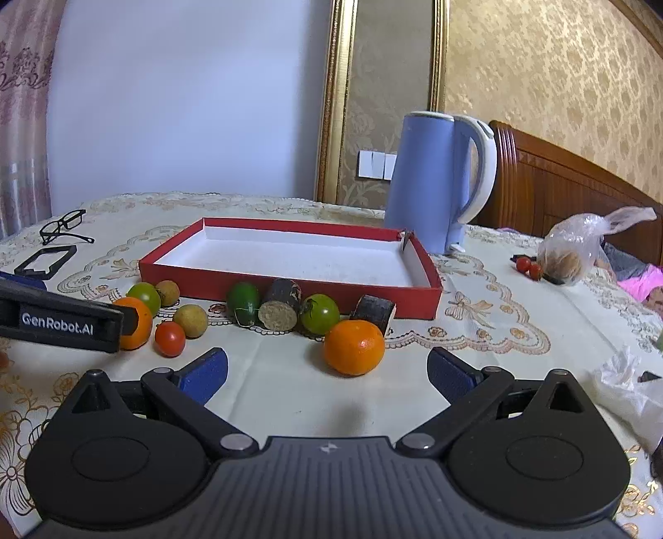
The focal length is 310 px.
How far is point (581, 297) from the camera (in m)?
0.374
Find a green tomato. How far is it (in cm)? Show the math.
Location: (319, 314)
Endpoints: (316, 335), (324, 294)
Size in the image = √((324 - 316)² + (335 - 294)²) = 42 px
True size ≈ 3.5 cm
Depth = focal length · true size / size in the image = 310 · 3.5 / 42 = 25.8 cm
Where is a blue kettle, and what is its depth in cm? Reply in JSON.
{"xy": [445, 178], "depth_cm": 44.2}
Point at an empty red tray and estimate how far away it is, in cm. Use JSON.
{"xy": [297, 257], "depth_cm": 41.2}
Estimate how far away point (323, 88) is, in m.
0.887
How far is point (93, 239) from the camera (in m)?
0.416
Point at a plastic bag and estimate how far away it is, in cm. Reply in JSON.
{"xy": [577, 248], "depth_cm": 36.7}
